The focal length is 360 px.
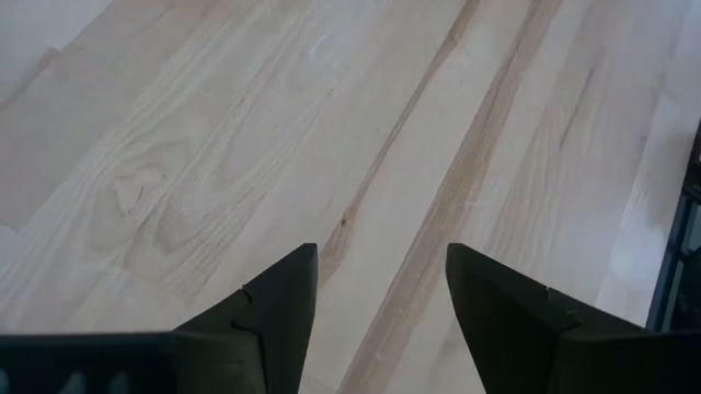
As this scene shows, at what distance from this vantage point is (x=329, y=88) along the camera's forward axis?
0.229 m

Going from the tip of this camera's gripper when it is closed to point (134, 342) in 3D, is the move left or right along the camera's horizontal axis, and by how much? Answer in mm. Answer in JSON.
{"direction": "left", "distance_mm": 32}

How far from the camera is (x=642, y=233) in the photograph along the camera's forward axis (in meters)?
0.259

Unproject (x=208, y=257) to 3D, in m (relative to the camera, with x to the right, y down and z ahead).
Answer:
(-0.079, 0.031, 0.193)

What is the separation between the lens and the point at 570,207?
250mm

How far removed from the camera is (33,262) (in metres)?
0.175

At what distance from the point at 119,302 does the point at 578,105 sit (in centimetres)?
33.2

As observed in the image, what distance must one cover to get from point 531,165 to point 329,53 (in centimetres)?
16.1

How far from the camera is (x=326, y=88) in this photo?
228mm

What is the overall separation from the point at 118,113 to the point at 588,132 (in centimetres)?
31.9

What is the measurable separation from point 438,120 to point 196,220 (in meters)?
0.165

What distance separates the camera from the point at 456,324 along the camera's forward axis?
21.4cm

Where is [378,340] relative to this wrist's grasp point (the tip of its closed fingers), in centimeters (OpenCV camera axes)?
(0.4, 6.1, 9.3)

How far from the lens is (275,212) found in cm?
20.6

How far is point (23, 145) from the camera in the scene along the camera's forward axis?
0.184m

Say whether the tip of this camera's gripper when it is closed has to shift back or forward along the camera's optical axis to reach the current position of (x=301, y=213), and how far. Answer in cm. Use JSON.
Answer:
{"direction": "forward", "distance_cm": 9.9}

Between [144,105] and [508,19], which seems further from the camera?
[508,19]

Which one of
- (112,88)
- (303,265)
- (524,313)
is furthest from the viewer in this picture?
(112,88)

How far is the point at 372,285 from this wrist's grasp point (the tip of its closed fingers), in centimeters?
10.4

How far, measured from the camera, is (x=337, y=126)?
0.225 meters

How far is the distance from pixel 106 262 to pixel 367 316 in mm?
142

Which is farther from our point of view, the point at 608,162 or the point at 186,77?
the point at 608,162

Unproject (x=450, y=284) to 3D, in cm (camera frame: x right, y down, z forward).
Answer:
(2.8, 2.4, 10.3)

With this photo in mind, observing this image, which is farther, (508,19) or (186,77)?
(508,19)

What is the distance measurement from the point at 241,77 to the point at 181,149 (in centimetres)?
5.8

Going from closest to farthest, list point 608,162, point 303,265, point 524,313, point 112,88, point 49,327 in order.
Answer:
point 524,313
point 303,265
point 49,327
point 112,88
point 608,162

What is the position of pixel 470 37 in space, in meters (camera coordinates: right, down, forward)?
(0.087, -0.121, 0.261)
